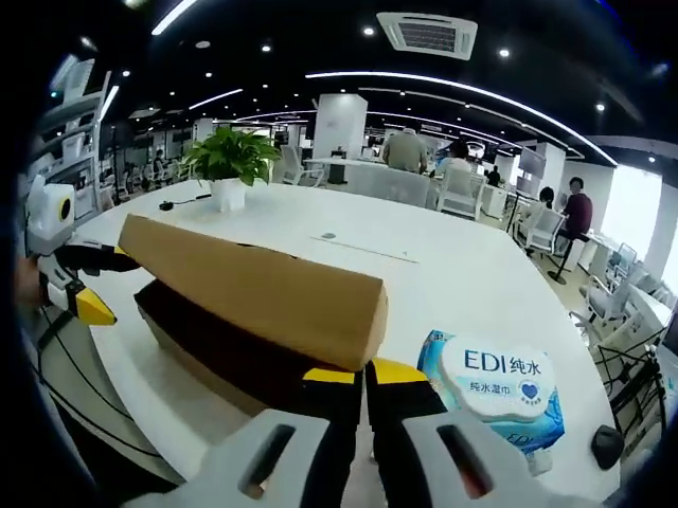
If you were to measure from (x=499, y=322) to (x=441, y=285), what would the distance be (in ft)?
0.497

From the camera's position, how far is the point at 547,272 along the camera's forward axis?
2454 mm

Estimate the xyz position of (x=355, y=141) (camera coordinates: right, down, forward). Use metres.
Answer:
(-0.043, -3.020, 5.185)

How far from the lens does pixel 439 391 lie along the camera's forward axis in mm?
125

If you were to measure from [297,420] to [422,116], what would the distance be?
6936 millimetres

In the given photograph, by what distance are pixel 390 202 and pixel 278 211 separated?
0.549 metres

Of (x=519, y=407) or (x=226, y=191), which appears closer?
(x=519, y=407)

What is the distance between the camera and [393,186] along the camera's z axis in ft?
4.234

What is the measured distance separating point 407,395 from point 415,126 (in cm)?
681.2

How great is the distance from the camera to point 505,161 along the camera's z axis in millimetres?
4980

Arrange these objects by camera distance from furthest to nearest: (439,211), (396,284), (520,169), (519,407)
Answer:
1. (520,169)
2. (439,211)
3. (396,284)
4. (519,407)

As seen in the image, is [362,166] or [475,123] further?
[475,123]

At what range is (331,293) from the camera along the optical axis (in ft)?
0.314

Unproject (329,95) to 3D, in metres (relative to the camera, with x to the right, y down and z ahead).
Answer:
(-0.682, -4.102, 4.498)

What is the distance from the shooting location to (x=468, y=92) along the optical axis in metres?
3.278

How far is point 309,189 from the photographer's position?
1.135m

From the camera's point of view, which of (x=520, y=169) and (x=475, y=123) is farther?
(x=475, y=123)

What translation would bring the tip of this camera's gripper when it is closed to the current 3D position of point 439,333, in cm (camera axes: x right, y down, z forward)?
(6.0, 1.0, 5.1)

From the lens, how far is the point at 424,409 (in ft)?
0.203

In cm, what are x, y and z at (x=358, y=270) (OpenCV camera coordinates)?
(0.3, 2.5, 47.1)

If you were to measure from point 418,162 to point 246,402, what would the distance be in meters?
2.831

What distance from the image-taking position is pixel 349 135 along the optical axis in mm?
4908

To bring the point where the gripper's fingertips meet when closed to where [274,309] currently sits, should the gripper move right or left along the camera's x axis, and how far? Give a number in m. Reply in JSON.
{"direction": "left", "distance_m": 0.049}

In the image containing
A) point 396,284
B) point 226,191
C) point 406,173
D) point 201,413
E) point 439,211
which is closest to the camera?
point 201,413

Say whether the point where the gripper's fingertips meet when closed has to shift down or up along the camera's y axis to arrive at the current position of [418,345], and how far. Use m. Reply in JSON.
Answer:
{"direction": "down", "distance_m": 0.072}

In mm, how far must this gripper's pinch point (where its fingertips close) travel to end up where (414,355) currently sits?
190

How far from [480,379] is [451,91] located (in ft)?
17.648
